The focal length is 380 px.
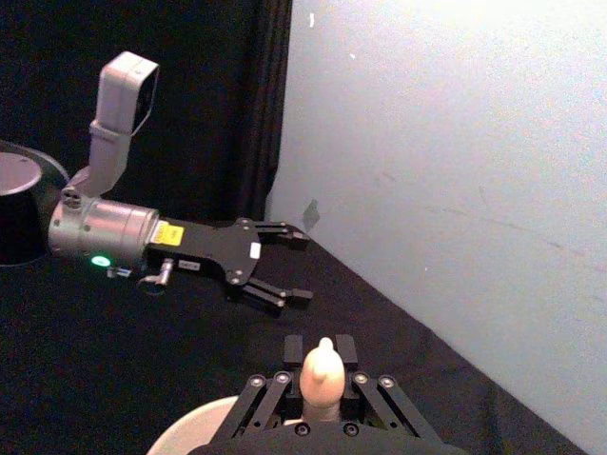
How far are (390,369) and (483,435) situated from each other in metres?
0.108

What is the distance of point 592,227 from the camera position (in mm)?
360

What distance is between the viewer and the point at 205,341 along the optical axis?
420 millimetres

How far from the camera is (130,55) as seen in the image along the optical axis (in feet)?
0.804

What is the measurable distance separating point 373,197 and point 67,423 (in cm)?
50.9

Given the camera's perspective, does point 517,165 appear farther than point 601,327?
Yes

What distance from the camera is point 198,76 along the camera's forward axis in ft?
2.891

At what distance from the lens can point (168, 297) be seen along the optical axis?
1.620ft

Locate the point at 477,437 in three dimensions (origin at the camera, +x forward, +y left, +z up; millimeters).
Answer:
(350, -164, -198)

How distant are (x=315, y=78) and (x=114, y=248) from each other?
62.9 centimetres

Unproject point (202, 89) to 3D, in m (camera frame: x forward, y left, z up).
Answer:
(0.894, 0.243, 0.330)

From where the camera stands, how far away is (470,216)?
47.8 cm

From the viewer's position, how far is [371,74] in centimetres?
64.6

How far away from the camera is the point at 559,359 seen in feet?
1.266

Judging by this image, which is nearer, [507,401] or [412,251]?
[507,401]

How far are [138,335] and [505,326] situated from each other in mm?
419

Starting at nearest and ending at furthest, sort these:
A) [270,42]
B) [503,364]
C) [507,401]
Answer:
[507,401], [503,364], [270,42]

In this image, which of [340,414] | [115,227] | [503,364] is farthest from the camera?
[503,364]

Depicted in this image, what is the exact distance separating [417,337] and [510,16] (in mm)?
407

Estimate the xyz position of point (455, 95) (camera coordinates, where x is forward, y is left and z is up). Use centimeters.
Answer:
(49.6, -20.2, 17.5)

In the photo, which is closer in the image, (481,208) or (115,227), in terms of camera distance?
(115,227)

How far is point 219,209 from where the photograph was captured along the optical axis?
3.313ft

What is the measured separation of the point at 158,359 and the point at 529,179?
441 millimetres
